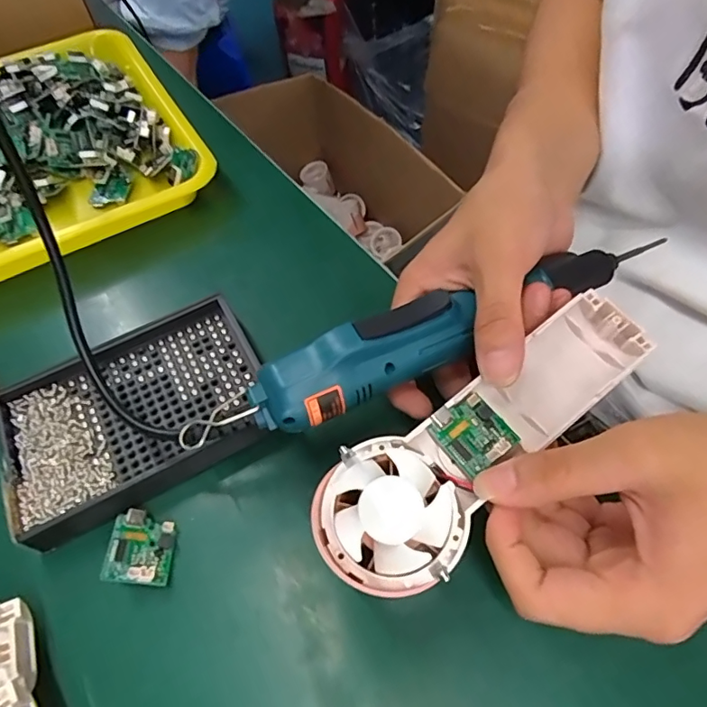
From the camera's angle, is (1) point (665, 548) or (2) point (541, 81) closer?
(1) point (665, 548)

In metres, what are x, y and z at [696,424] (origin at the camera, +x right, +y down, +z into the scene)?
(0.132, 0.027, 0.195)

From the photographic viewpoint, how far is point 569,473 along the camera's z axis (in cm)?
19.4

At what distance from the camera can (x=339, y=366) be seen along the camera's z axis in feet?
0.744

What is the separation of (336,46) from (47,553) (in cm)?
145.9

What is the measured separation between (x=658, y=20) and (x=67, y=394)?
0.367m

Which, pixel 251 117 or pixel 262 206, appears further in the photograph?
pixel 251 117

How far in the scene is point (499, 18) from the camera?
88.5 centimetres

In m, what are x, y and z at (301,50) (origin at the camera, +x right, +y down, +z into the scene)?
(-0.147, -0.858, 1.437)

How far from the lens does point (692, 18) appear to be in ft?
0.808

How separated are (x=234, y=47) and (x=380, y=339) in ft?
3.523

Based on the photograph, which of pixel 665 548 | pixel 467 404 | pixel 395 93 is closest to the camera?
pixel 665 548

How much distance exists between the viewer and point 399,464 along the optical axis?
0.214 metres

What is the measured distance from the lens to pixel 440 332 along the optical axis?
24.3 cm

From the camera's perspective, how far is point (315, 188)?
3.638 ft

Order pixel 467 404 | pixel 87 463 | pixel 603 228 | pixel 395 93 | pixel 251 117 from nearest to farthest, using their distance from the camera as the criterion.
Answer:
1. pixel 467 404
2. pixel 87 463
3. pixel 603 228
4. pixel 251 117
5. pixel 395 93

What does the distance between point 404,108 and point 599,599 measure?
1.420 metres

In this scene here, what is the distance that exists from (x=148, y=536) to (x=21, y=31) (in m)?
0.505

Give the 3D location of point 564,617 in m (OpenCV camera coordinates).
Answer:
(0.076, 0.095, 0.182)

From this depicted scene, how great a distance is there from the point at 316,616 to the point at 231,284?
20.4 cm

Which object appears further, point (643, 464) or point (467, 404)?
point (467, 404)

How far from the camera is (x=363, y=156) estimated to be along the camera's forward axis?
3.593ft

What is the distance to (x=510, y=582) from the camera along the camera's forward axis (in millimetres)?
196
